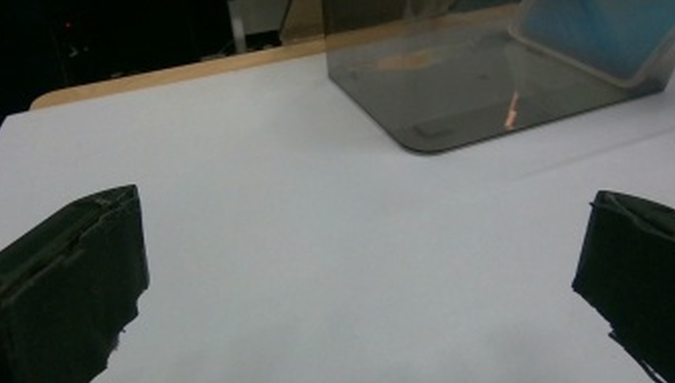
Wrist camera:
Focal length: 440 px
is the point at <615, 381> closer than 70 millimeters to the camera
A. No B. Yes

A

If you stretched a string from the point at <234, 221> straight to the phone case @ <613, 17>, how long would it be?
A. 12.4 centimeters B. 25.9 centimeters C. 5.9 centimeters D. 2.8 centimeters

B

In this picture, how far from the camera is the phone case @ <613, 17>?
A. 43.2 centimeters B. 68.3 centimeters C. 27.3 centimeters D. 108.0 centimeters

C

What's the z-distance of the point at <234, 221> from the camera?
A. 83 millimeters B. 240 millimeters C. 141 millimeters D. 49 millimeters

B

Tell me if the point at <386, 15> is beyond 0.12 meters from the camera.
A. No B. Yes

B

